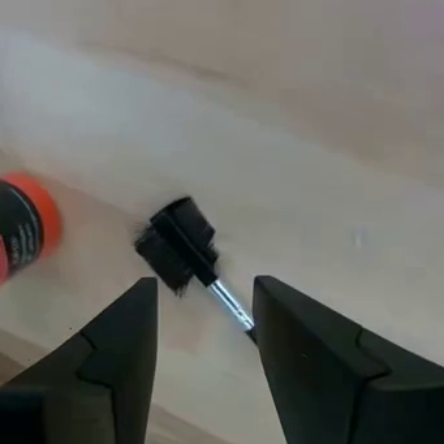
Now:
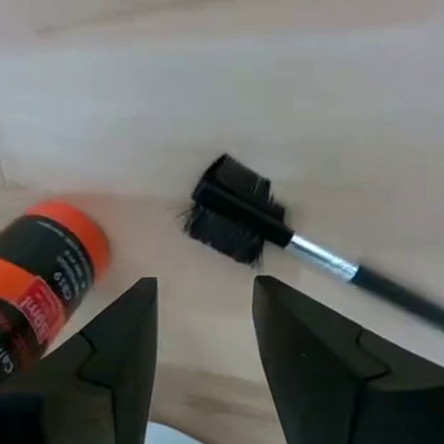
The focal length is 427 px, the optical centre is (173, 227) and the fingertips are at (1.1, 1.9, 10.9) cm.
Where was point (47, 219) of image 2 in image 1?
[19, 190]
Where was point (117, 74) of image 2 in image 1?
[126, 101]
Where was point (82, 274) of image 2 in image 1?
[33, 247]
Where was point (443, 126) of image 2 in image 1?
[348, 237]
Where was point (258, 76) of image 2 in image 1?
[234, 149]
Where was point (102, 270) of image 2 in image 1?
[49, 250]
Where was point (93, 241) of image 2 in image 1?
[50, 223]
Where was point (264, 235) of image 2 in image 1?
[195, 270]
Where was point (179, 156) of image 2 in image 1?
[148, 184]
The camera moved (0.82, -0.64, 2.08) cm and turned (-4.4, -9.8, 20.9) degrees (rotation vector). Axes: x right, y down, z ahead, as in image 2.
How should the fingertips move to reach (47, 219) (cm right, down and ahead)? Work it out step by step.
In image 1: (19, 190)
Lens distortion: small
Without the rotation = (19, 190) rotated by (4.4, 9.8, -20.9) degrees = (87, 202)
Disparity in x = 87 - 47 = 40 px
Pixels from centre = 87 - 173 = -86 px
Depth = (focal length * move right - pixels from centre * move ahead) / disparity = (427 * 0.82 - (-86) * 2.08) / 40 = (350.14 - (-178.88)) / 40 = 529.02 / 40 = 13.2 cm
Right of the camera = (x - centre x) * depth / focal length = (47 - 173) * 13.2 / 427 = -3.9 cm
Down from the camera = (y - centre y) * depth / focal length = (219 - 227) * 13.2 / 427 = -0.2 cm
Offset = (right, down, depth) - fingertips = (-3.9, -0.2, 13.2) - (1.1, 1.9, 10.9) = (-5.0, -2.1, 2.3) cm
If I closed now, would that point be between the fingertips? no
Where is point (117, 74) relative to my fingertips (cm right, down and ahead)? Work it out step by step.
In image 1: (126, 101)
Lens distortion: small
Without the rotation = (126, 101) rotated by (4.4, 9.8, -20.9) degrees = (149, 79)
Disparity in x = 149 - 117 = 32 px
Pixels from centre = 149 - 173 = -24 px
Depth = (focal length * move right - pixels from centre * move ahead) / disparity = (427 * 0.82 - (-24) * 2.08) / 32 = (350.14 - (-49.92)) / 32 = 400.06 / 32 = 12.5 cm
Right of the camera = (x - centre x) * depth / focal length = (117 - 173) * 12.5 / 427 = -1.6 cm
Down from the camera = (y - centre y) * depth / focal length = (74 - 227) * 12.5 / 427 = -4.5 cm
Offset = (right, down, depth) - fingertips = (-1.6, -4.5, 12.5) - (1.1, 1.9, 10.9) = (-2.7, -6.4, 1.6) cm
If I closed now, would that point be between the fingertips? no
